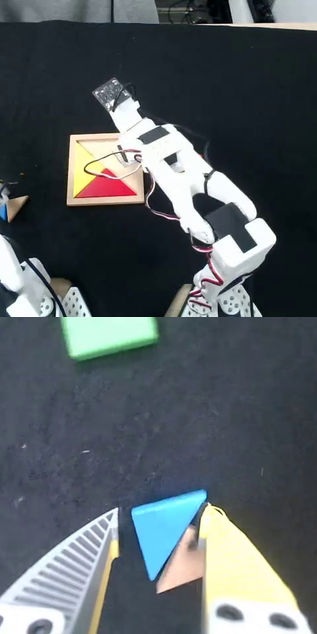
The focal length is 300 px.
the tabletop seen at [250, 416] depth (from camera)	13.5 centimetres
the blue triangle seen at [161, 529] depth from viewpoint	13.5 centimetres
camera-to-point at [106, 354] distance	12.7 centimetres
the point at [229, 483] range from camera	14.0 centimetres
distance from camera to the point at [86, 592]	8.4 centimetres
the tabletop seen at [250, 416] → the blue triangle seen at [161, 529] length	6.4 centimetres
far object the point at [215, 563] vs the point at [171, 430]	The point at [171, 430]
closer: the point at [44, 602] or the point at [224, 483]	The point at [44, 602]
